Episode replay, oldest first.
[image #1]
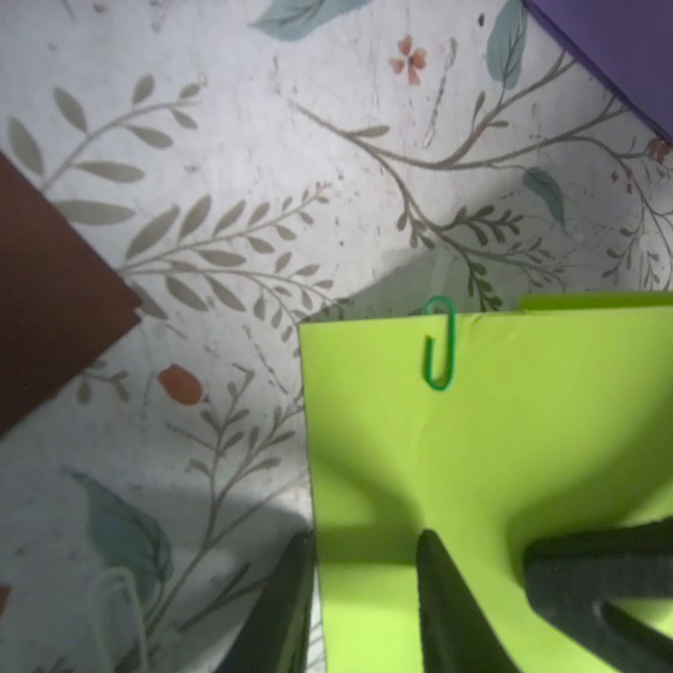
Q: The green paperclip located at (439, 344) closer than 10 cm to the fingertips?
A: Yes
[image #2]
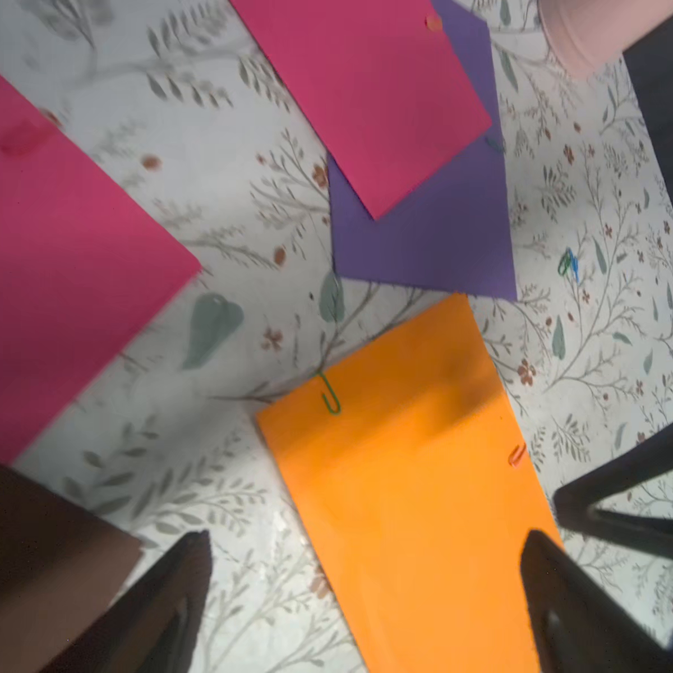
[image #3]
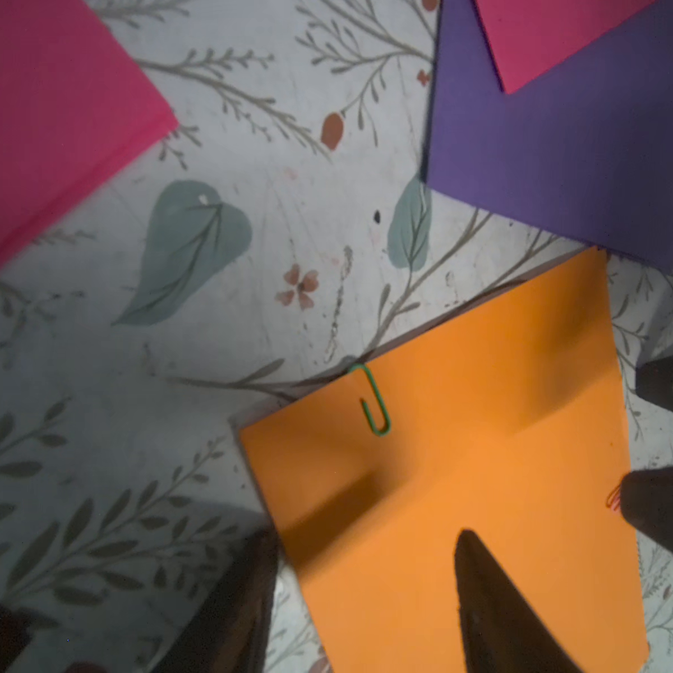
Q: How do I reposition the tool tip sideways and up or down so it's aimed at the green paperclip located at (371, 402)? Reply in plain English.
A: Move 0.3 cm right and 2.3 cm up to align with the green paperclip located at (371, 402).
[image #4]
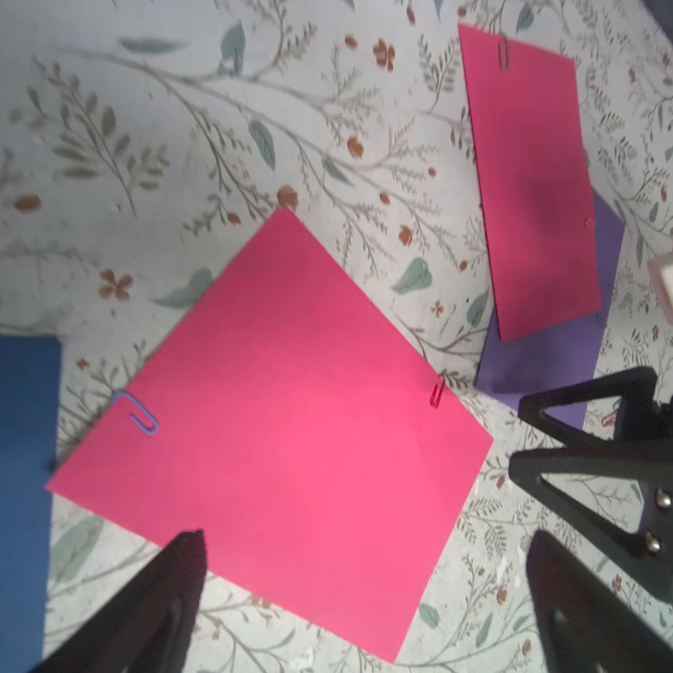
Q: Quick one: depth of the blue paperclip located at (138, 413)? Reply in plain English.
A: 16.0 cm from the camera.
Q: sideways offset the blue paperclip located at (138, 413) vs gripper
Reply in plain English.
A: Close to 9.5 cm left.
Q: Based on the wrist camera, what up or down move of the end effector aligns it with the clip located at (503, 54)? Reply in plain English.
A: Go 13.7 cm up.
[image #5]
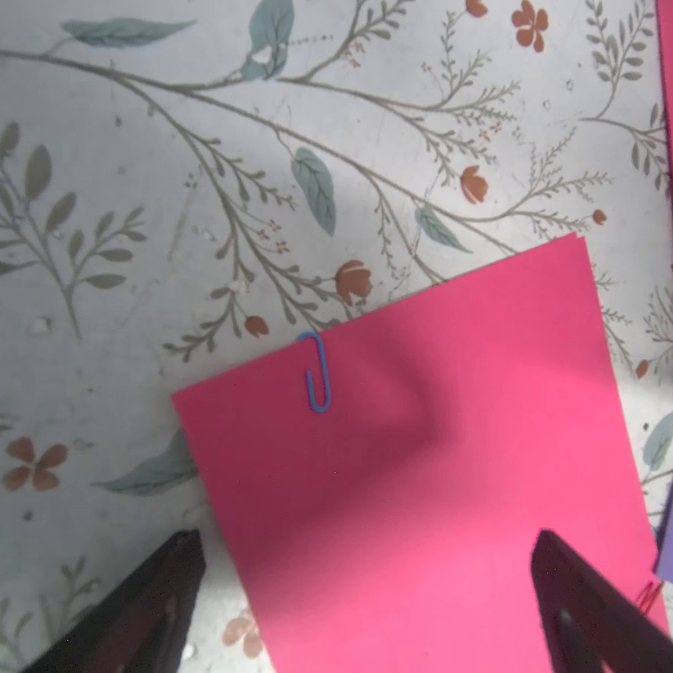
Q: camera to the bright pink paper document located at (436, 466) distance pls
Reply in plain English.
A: 12.3 cm or so.
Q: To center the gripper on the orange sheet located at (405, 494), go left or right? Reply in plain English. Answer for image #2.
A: The answer is right.
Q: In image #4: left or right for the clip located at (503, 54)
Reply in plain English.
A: Should be right.
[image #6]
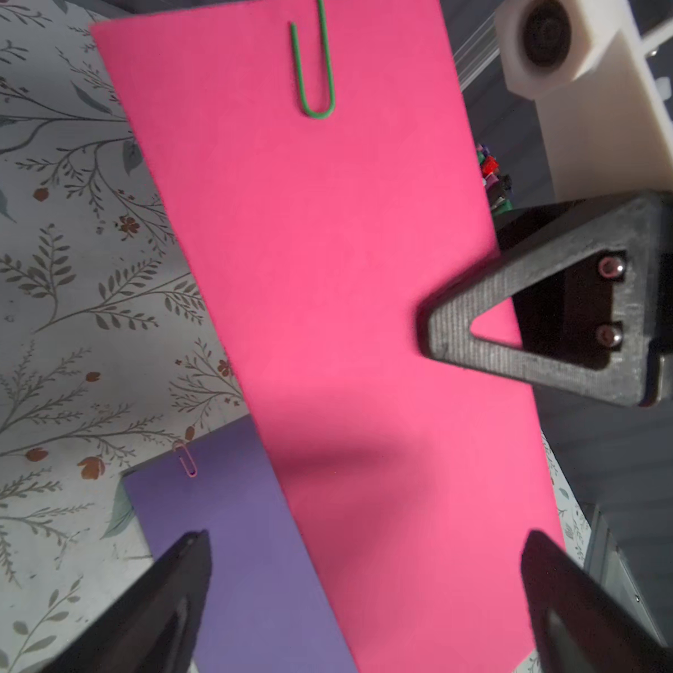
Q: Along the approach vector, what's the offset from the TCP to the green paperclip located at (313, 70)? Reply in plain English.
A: Roughly 4.9 cm ahead of the tips.
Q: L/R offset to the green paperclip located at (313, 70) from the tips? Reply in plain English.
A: Around 1.2 cm left.
